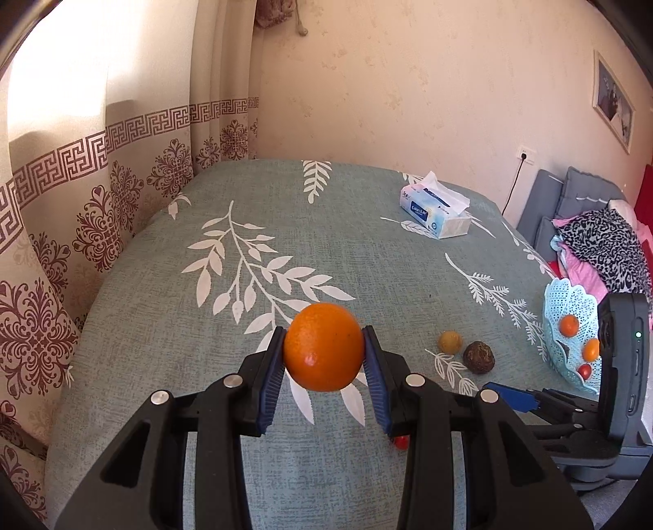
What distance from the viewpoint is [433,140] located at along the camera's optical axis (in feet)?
3.460

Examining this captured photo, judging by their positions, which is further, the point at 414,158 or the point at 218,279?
the point at 414,158

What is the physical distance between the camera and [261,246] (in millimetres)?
336

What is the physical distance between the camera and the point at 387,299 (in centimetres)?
29.6

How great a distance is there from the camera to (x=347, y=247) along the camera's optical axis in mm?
356

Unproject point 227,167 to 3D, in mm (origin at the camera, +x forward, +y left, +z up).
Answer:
(508, 218, 231)

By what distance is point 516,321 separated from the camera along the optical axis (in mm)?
283

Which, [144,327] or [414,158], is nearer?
[144,327]

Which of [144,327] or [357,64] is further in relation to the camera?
[357,64]

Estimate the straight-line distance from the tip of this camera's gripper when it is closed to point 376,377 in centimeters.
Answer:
5.2

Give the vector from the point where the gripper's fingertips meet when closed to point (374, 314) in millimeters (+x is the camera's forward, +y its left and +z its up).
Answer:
(147, -57, -16)

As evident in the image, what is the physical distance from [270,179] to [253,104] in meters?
0.684

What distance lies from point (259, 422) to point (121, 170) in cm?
49.6

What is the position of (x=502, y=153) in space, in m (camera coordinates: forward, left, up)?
(1.063, -1.025, 0.667)

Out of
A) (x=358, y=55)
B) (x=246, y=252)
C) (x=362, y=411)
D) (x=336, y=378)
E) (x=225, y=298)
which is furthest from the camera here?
(x=358, y=55)

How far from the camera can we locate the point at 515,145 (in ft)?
3.337

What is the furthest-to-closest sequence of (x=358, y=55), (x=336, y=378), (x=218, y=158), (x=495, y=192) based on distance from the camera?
1. (x=495, y=192)
2. (x=358, y=55)
3. (x=218, y=158)
4. (x=336, y=378)

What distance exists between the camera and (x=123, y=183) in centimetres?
34.1

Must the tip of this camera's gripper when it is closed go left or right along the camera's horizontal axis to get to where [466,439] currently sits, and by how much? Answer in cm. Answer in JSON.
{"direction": "right", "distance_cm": 4.7}

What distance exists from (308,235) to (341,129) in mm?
897

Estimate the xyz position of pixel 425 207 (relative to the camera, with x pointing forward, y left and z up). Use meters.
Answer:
(0.417, -0.183, 0.111)

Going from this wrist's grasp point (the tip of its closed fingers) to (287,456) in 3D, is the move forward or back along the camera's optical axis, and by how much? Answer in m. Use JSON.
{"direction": "forward", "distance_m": 0.022}

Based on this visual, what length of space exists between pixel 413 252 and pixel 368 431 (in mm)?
270

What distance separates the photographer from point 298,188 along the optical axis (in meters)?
0.477

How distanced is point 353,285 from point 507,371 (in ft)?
0.742

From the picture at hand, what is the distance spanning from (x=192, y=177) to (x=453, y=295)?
1.925 ft

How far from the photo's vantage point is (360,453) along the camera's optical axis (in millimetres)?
159
